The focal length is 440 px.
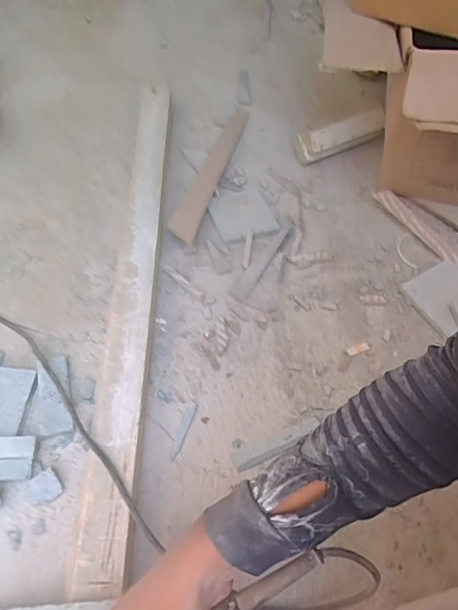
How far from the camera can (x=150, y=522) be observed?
474 millimetres

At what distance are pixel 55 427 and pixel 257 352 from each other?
0.887ft

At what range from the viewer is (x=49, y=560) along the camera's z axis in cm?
45.2

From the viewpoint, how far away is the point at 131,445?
0.48 m

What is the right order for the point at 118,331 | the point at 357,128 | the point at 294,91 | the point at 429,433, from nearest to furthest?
the point at 429,433 < the point at 118,331 < the point at 357,128 < the point at 294,91

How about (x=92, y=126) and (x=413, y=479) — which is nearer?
(x=413, y=479)

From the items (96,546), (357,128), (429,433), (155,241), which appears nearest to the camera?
(429,433)

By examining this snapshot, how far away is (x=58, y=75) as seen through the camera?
3.044 ft

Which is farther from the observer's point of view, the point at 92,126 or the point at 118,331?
the point at 92,126

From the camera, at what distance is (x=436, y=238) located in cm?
69.9

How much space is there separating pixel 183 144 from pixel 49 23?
0.53 metres

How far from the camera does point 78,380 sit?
0.56 meters

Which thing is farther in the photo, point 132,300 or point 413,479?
point 132,300

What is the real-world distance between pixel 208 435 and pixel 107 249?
33.0cm

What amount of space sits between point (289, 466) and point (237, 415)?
254mm

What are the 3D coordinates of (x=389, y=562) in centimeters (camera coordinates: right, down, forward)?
(17.3, 27.7, 47.1)

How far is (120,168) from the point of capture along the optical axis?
771 millimetres

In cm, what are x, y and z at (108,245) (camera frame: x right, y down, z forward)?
(-18.9, -9.4, 68.7)

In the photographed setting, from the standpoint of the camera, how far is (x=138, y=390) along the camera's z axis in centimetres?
51.9

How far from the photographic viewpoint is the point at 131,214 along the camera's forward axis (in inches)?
26.15

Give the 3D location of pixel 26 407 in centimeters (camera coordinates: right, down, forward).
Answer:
(-24.5, 12.4, 53.0)

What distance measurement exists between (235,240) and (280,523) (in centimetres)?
47.9

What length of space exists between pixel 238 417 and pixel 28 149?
619mm
